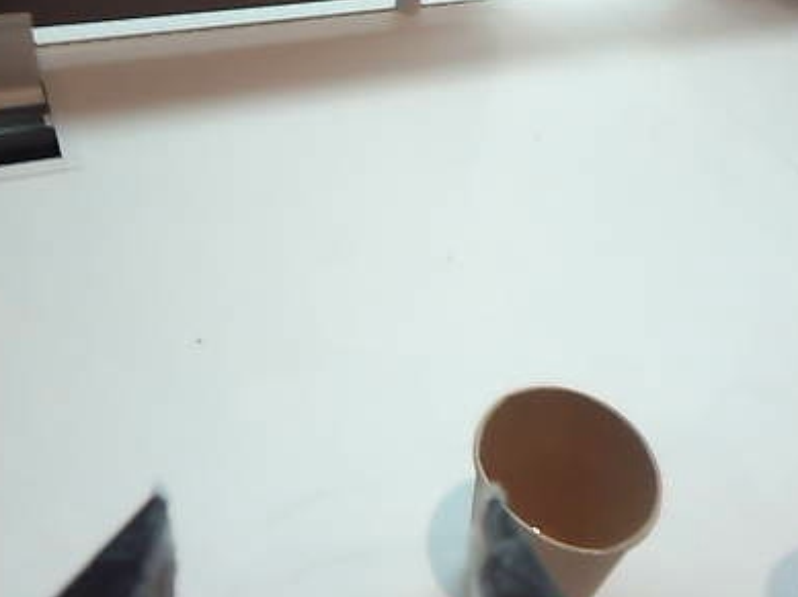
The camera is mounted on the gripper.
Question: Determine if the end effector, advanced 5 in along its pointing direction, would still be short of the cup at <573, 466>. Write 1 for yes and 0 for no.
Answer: 1

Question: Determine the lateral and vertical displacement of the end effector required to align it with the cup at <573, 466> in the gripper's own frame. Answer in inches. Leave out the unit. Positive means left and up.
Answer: -3.0, -9.5

